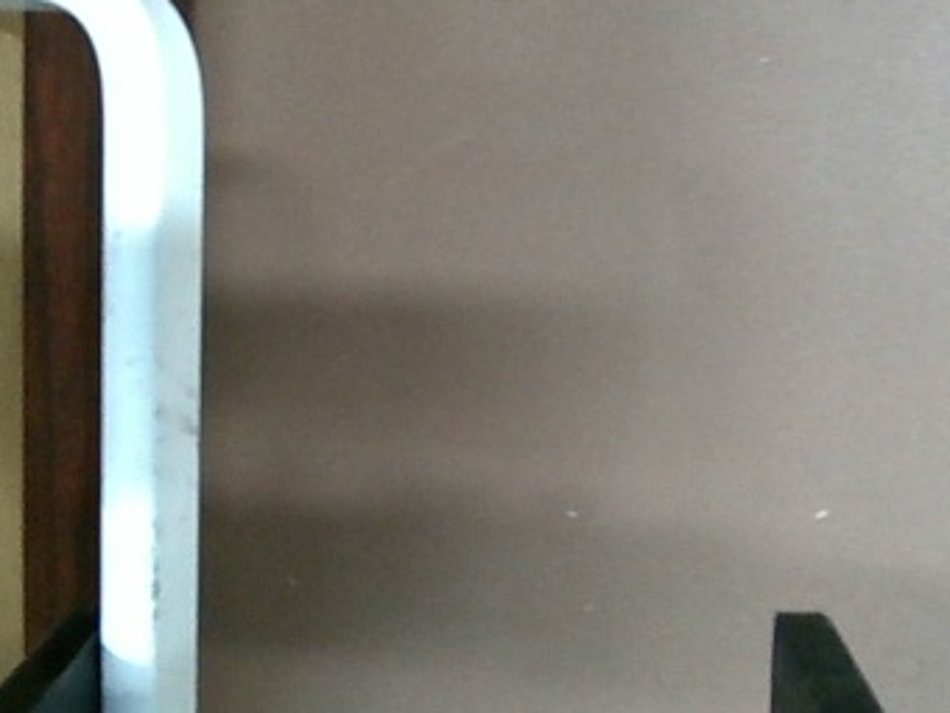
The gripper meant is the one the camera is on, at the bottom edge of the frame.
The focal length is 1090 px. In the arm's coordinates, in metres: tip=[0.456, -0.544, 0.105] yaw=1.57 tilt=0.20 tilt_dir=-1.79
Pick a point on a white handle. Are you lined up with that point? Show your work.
White handle: pixel (138, 34)
Where the gripper would land: (571, 492)
Offset right in the image ≈ -0.026 m
Offset up in the image ≈ 0.092 m
Image right, in the arm's axes = (cos(yaw), sin(yaw)) = (cos(1.57), sin(1.57)) = (0.001, 1.000)
Image up, in the arm's axes = (-sin(yaw), cos(yaw)) = (-1.000, 0.001)
Move = offset right * image right + offset up * image up = -0.026 * (0.001, 1.000) + 0.092 * (-1.000, 0.001) = (-0.092, -0.026) m
Goal = tip + move = (0.456, -0.544) + (-0.092, -0.026) = (0.364, -0.570) m
Length of the move = sqrt((-0.092)^2 + (-0.026)^2) = 0.096 m
Lined up (within 0.02 m)? 0.096 >= 0.02, so no
